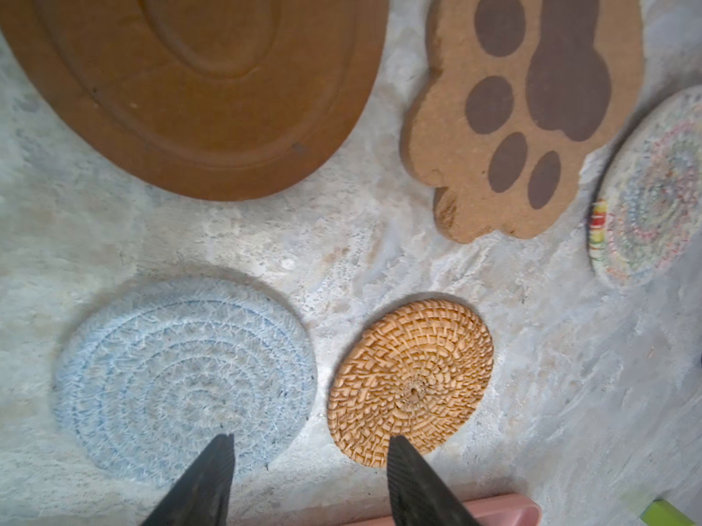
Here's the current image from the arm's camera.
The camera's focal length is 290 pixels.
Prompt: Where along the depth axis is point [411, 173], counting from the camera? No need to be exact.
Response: around 14 centimetres

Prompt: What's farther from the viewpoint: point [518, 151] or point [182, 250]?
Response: point [518, 151]

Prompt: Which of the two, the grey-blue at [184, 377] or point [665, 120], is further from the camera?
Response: point [665, 120]

